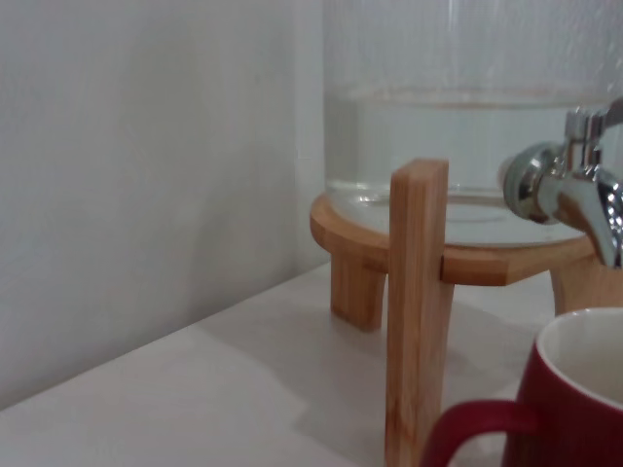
For this image, determine the depth of pixel (117, 181). Tell me briefly. -> Roughly 354mm.
Compare the depth of pixel (616, 216) and pixel (322, 166); which is closer to the camera? Answer in a sentence. -> Pixel (616, 216) is closer.
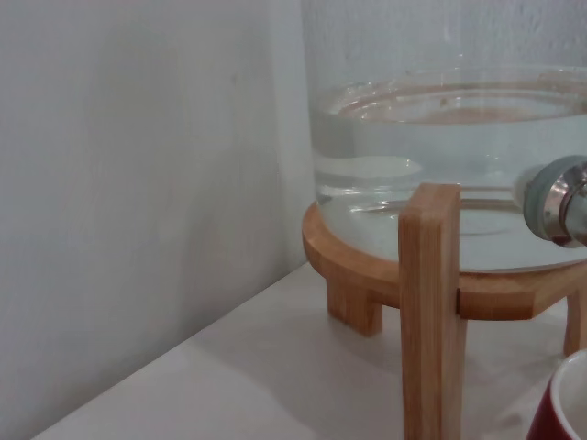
For this image, determine the depth of pixel (178, 270). Tell me briefly. -> Roughly 370mm.
Compare the depth of pixel (539, 248) and pixel (350, 312); which is closer to the camera? Answer in a sentence. -> Pixel (539, 248) is closer.
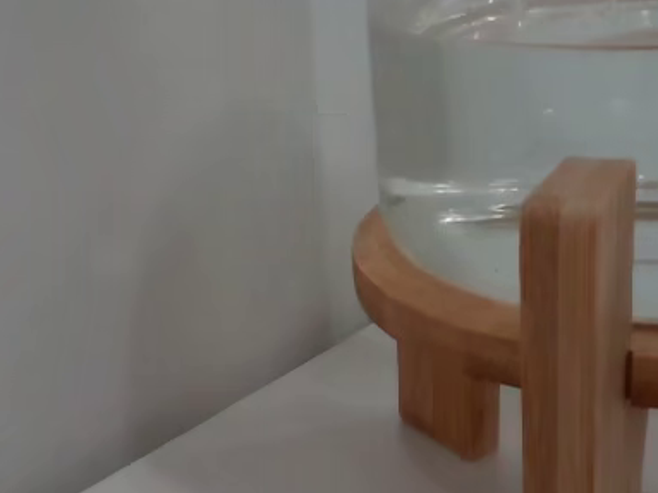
For this image, determine the depth of pixel (181, 303). Tell me briefly. -> Roughly 392mm.
Compare the depth of pixel (325, 105) and pixel (495, 365); which is closer to the camera? Answer in a sentence. -> Pixel (495, 365) is closer.
